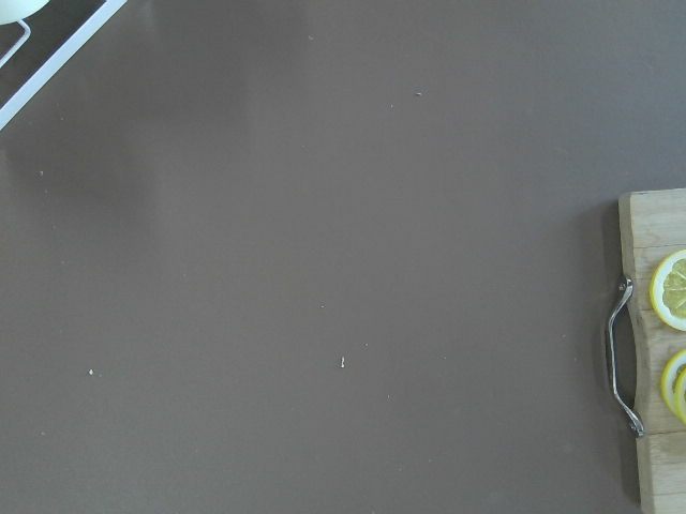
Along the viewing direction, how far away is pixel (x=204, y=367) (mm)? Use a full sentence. From the viewpoint of this photo, pixel (x=204, y=367) is 370 millimetres away.
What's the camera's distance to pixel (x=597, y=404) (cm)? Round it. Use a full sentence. In this image, the depth of pixel (x=597, y=404) is roughly 37 centimetres.
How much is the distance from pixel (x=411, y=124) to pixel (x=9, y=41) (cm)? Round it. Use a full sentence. Taking depth into account, pixel (x=411, y=124) and pixel (x=9, y=41) are 31 centimetres apart.
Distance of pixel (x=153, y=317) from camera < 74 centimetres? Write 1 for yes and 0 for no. 1
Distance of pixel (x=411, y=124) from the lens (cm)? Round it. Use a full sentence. In camera coordinates, pixel (x=411, y=124) has a depth of 37 centimetres.
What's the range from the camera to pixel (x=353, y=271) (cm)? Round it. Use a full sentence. Relative to the camera, pixel (x=353, y=271) sits at a depth of 37 centimetres.
